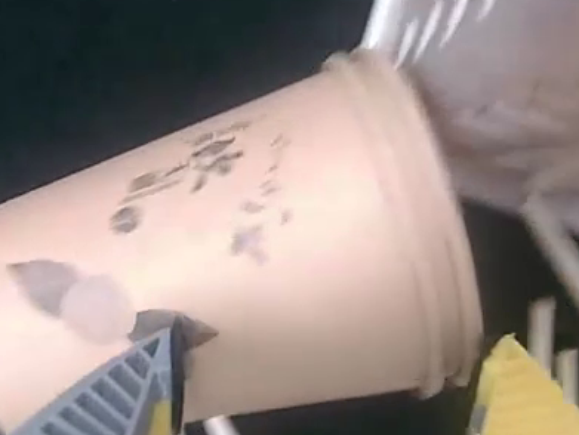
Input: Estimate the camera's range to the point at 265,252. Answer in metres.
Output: The depth is 0.130 m.
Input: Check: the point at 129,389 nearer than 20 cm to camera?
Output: yep
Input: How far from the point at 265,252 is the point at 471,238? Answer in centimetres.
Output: The distance is about 8.1 cm.
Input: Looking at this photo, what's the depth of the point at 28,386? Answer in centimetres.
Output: It's roughly 13.4 cm from the lens.
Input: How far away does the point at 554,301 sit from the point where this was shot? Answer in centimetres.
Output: I'd estimate 19.2 cm.
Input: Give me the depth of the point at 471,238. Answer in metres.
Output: Roughly 0.190 m.
